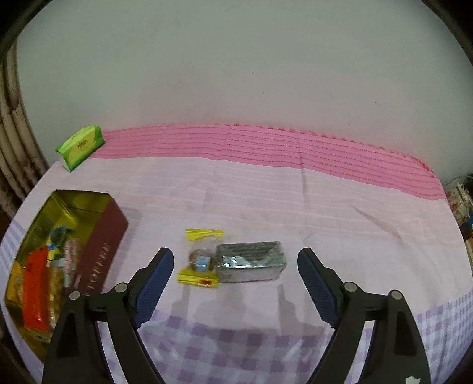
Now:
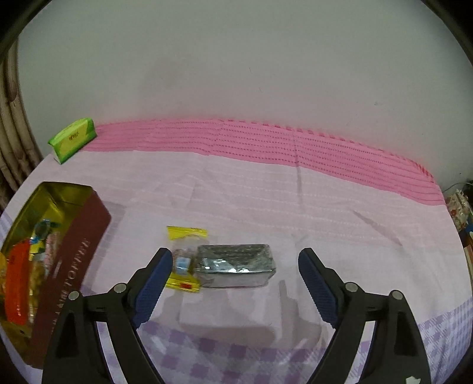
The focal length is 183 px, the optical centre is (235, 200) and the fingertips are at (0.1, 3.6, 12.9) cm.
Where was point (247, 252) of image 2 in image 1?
[261, 249]
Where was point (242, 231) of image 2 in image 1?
[255, 230]
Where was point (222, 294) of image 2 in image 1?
[238, 288]
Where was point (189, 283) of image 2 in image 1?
[208, 279]
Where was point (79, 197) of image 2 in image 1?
[92, 204]
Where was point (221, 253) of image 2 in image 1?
[238, 250]
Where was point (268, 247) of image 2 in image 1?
[279, 244]
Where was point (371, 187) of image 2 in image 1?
[372, 184]
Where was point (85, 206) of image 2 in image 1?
[104, 212]
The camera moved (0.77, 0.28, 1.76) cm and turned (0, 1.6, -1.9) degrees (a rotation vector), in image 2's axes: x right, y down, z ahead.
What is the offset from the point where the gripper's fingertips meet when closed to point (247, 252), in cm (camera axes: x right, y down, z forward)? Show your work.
In image 1: (261, 249)
Lens distortion: small
Without the rotation = (261, 249) rotated by (0, -1.6, 1.9) degrees = (254, 250)
Disparity in x = 254 - 247 = 7 px, too small to triangulate
Estimated depth ~ 13.8 cm
Right of the camera = (x - centre x) * depth / focal length = (247 - 235) * 13.8 / 183 = 0.9 cm
Down from the camera = (y - centre y) * depth / focal length = (252 - 200) * 13.8 / 183 = 3.9 cm
From the fingertips = (right, down, depth) - fingertips = (0.9, 3.9, 13.8) - (0.1, 3.6, 12.9) = (0.8, 0.3, 0.9) cm
Between the fingers? maybe
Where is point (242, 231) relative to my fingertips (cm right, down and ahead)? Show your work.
In image 1: (255, 230)
Lens distortion: small
Without the rotation = (255, 230) rotated by (0, -1.6, 1.9) degrees = (249, 230)
Disparity in x = 249 - 242 = 7 px, too small to triangulate
Estimated depth ~ 19.1 cm
Right of the camera = (x - centre x) * depth / focal length = (242 - 235) * 19.1 / 183 = 0.7 cm
Down from the camera = (y - centre y) * depth / focal length = (231 - 200) * 19.1 / 183 = 3.2 cm
From the fingertips = (right, down, depth) - fingertips = (0.7, 3.2, 19.1) - (0.1, 3.6, 12.9) = (0.6, -0.4, 6.2) cm
Between the fingers? no
